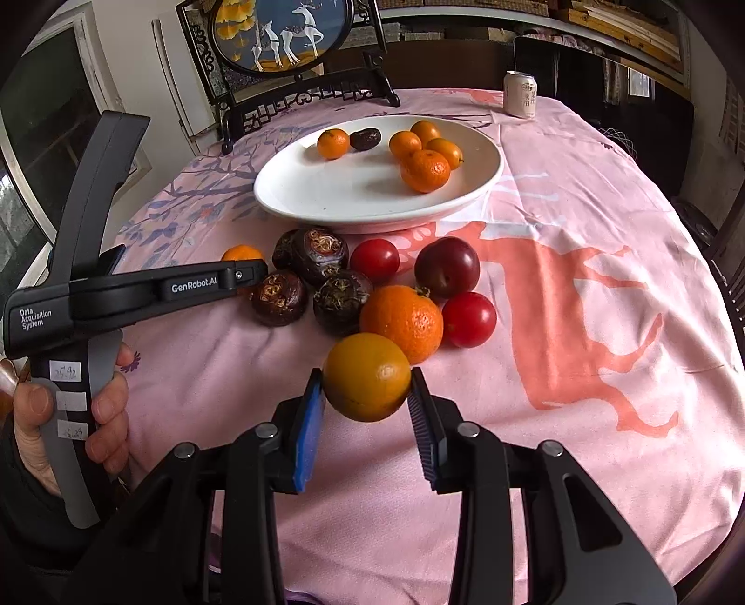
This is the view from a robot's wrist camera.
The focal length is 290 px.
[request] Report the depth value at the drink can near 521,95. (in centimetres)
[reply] Looks like 35.5 cm.
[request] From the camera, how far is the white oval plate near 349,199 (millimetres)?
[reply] I'd estimate 258 mm.
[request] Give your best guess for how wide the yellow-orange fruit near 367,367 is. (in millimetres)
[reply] Close to 34 mm.
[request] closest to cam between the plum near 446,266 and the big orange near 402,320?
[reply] The big orange, it seems.
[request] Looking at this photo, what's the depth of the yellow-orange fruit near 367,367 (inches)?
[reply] About 4.1 in.
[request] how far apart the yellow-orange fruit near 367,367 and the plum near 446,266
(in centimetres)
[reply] Around 8.3 cm, point to point.
